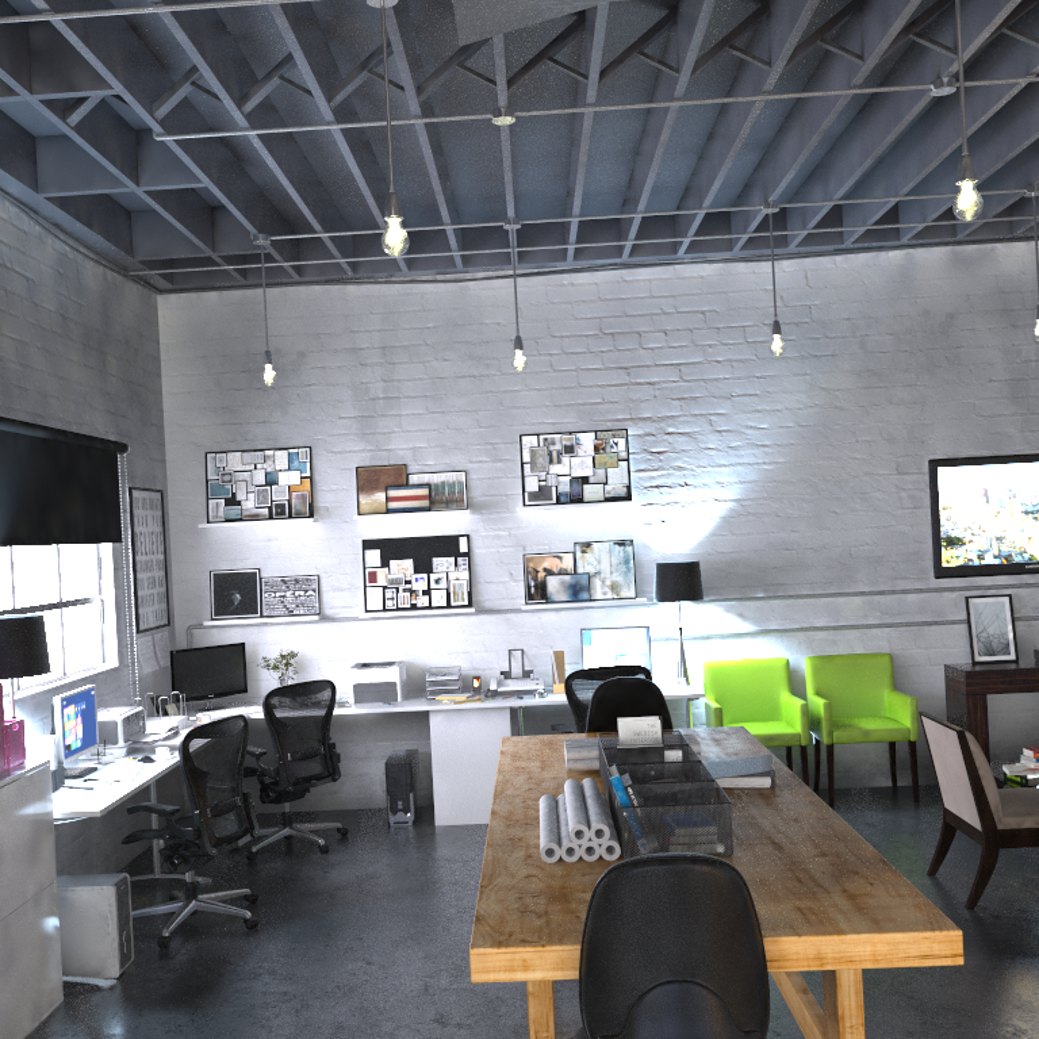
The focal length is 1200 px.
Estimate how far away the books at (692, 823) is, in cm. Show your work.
Opposite edges: (664, 823), (715, 824)
Real span ≈ 15.1 cm
Span in pixels = √((715 - 664)² + (824 - 823)²) = 51 px
Depth = focal length · real span / span in pixels = 1200 · 15.1 / 51 = 355.3 cm
